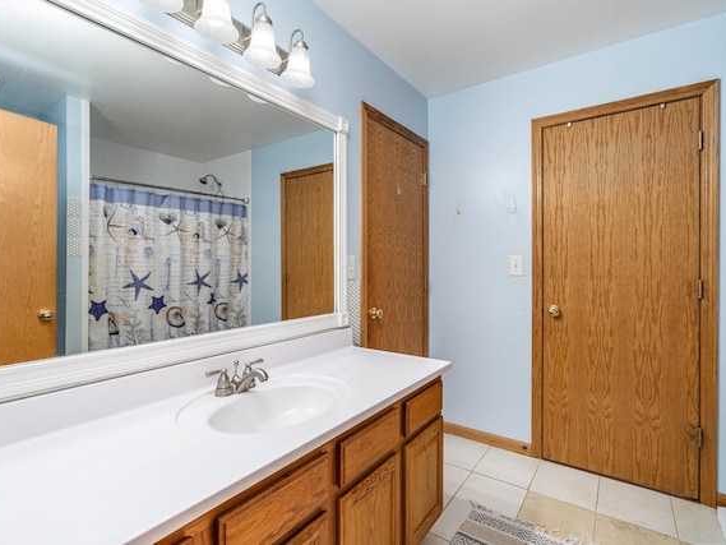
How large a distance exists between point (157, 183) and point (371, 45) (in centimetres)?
142

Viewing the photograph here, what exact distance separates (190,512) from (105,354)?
581 mm

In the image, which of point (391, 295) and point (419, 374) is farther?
point (391, 295)

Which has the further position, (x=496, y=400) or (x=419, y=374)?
(x=496, y=400)

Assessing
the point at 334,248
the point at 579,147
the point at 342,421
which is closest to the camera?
the point at 342,421

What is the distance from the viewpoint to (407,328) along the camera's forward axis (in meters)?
2.38

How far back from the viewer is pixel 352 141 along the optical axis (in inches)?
74.2

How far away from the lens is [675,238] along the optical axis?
1884mm

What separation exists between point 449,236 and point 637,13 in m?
1.44

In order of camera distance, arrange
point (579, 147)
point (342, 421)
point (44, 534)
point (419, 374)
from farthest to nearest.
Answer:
point (579, 147), point (419, 374), point (342, 421), point (44, 534)

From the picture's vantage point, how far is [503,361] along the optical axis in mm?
2371

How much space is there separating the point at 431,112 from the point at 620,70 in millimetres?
1088

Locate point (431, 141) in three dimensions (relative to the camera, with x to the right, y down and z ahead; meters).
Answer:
(0.49, -0.94, 2.62)

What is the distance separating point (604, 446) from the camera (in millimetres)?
2077

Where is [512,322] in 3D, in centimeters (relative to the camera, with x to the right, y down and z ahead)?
(94, 32, 234)

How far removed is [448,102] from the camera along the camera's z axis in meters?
2.54

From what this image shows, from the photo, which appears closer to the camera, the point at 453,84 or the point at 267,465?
the point at 267,465

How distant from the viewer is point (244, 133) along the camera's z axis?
4.67 feet

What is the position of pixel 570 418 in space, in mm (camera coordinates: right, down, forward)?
(1213, 851, 2165)

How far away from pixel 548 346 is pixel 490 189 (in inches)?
40.9

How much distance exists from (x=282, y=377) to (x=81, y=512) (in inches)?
30.8

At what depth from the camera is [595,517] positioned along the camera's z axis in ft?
5.75

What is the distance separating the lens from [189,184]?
1267 millimetres
